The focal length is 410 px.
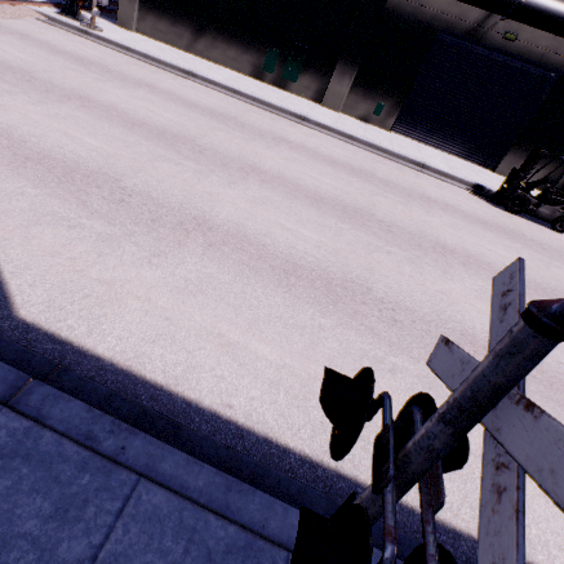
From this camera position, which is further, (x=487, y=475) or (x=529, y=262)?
(x=529, y=262)

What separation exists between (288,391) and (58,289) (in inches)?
117

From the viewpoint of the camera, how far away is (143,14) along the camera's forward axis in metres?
19.1

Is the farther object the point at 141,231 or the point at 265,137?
the point at 265,137

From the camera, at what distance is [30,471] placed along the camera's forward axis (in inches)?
114

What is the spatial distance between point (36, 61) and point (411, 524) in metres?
14.4

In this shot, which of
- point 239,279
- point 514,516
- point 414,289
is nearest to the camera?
point 514,516

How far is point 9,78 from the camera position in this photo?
960cm

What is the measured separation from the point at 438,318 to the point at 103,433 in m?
5.96

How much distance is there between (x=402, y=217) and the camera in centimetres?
1127

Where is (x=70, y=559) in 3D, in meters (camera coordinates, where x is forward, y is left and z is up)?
(2.61, 1.38, -1.79)

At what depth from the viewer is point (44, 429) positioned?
10.3ft

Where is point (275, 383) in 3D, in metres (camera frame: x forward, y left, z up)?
(4.87, 0.10, -1.17)

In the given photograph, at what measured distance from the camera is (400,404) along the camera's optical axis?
213 inches

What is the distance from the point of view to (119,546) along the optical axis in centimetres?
278

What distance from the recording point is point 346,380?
73.0 inches

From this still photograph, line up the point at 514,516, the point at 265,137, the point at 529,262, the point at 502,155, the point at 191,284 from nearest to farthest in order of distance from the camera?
the point at 514,516, the point at 191,284, the point at 529,262, the point at 265,137, the point at 502,155

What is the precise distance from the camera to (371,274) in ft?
26.2

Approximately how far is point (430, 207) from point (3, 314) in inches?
465

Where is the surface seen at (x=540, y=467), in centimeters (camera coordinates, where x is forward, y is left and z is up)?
(105, -59, -43)

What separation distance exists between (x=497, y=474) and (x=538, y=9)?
19721 millimetres

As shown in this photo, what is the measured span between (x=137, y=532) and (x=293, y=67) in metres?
20.0

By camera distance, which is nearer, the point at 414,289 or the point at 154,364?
the point at 154,364
